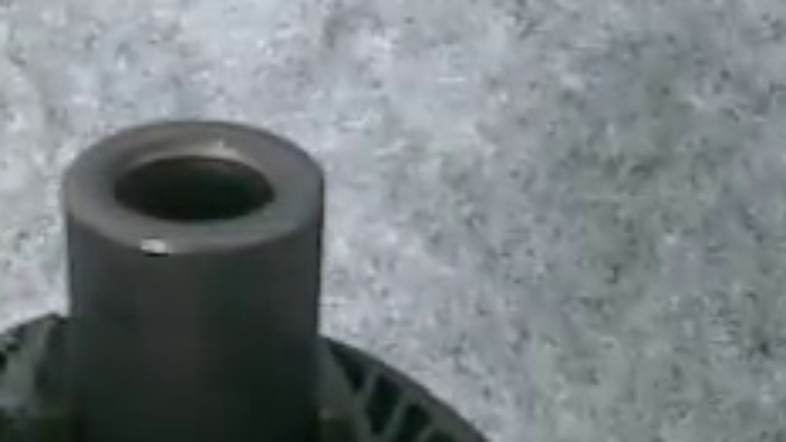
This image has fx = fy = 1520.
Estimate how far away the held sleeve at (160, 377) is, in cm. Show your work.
Physical span: about 1.9 cm
Edges: (72, 377), (315, 377)
Span in pixels = 315 - 72 = 243 px
Depth = focal length * physical span / span in pixels = 1520 * 1.9 / 243 = 11.9 cm
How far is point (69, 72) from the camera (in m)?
0.262
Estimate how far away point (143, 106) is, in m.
0.256
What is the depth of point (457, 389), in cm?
22.5
